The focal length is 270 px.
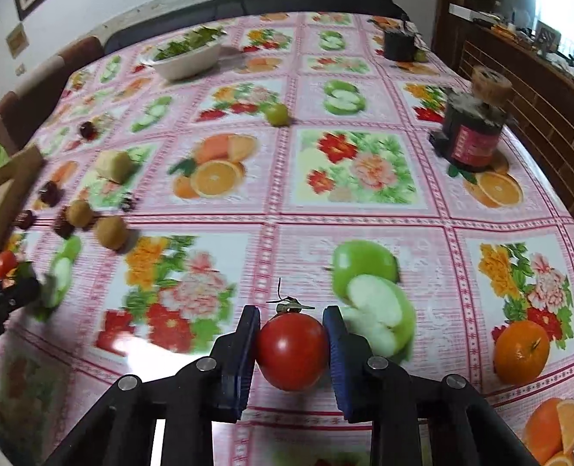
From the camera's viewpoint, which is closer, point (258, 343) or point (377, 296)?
point (258, 343)

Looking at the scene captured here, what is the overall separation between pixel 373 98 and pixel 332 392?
0.958 ft

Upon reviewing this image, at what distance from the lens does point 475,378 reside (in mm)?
102

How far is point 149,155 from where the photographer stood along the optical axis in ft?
0.80

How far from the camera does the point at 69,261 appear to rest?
0.571 feet

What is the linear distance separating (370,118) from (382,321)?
20.3cm

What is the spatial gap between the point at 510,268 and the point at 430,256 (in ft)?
0.22

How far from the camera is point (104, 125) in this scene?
12.36 inches

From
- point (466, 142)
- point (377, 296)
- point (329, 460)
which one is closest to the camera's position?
point (329, 460)

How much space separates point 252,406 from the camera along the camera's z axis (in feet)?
0.36

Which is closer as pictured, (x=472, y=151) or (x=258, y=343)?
(x=258, y=343)

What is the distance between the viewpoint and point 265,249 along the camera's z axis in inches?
6.49

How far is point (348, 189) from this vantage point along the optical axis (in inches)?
7.46

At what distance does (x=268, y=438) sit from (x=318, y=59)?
46.1cm

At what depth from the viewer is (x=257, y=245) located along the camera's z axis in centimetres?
16.7

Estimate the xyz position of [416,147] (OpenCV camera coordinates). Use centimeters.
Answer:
(11.7, -8.0, 21.5)

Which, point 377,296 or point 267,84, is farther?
point 267,84

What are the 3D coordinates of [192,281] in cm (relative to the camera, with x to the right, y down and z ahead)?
(-5.8, 3.0, 15.5)

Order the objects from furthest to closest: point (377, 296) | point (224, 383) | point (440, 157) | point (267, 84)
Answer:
1. point (267, 84)
2. point (440, 157)
3. point (377, 296)
4. point (224, 383)

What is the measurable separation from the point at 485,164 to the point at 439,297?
143mm

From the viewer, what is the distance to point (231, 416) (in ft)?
0.20

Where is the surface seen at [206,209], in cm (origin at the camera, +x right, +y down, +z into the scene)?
(-5.9, -1.7, 19.0)

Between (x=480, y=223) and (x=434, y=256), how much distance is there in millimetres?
57
